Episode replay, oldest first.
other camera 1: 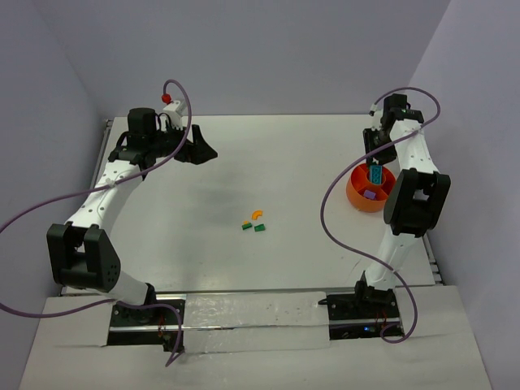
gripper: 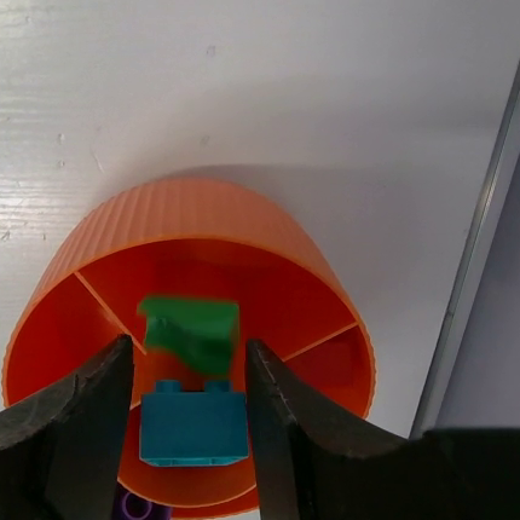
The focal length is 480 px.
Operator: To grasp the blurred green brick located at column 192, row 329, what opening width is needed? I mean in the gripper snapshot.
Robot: about 1.2 inches
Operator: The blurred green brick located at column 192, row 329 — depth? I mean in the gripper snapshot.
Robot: about 6.2 inches
